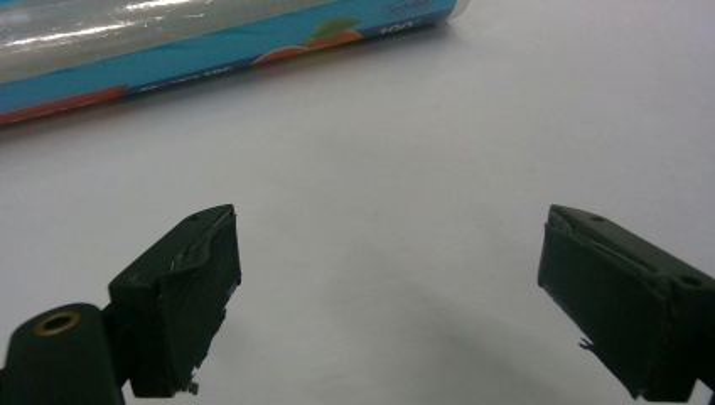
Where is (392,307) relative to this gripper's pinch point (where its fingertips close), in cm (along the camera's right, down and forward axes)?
(0.4, 3.1, 1.9)

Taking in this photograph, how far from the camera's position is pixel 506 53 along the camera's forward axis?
210 millimetres

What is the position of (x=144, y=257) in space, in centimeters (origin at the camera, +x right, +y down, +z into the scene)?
(-4.0, 1.0, 6.9)

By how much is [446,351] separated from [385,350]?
20 millimetres

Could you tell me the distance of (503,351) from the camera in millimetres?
123

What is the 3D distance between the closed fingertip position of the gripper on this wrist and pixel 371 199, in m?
0.045

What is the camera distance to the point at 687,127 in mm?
178

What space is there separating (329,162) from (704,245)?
155 millimetres

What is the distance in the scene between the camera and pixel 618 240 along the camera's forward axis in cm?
7.2

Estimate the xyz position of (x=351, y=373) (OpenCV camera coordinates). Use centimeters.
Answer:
(-0.2, 5.6, 12.0)

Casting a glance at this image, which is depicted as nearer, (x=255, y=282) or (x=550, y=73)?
(x=255, y=282)

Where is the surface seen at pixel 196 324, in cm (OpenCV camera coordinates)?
(-3.1, 2.4, 7.1)

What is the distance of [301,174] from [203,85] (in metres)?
0.084

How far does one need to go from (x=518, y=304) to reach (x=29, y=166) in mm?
220

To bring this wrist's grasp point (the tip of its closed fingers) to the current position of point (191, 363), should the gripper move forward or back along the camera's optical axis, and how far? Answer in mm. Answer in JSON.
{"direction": "back", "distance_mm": 43}

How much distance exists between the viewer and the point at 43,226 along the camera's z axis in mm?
151

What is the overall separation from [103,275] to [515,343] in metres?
0.153

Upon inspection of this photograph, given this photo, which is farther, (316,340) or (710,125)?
(710,125)

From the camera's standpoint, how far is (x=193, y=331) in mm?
70

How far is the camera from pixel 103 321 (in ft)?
0.201

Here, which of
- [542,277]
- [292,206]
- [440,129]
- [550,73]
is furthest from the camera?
[550,73]

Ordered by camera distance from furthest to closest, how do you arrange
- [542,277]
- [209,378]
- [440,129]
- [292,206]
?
1. [440,129]
2. [292,206]
3. [209,378]
4. [542,277]

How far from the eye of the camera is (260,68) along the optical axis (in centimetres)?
20.5

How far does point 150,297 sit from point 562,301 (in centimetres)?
8.6

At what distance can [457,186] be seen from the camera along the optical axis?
0.524ft

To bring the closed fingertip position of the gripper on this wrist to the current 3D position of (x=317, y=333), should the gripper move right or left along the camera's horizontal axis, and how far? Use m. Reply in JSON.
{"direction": "left", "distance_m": 0.022}
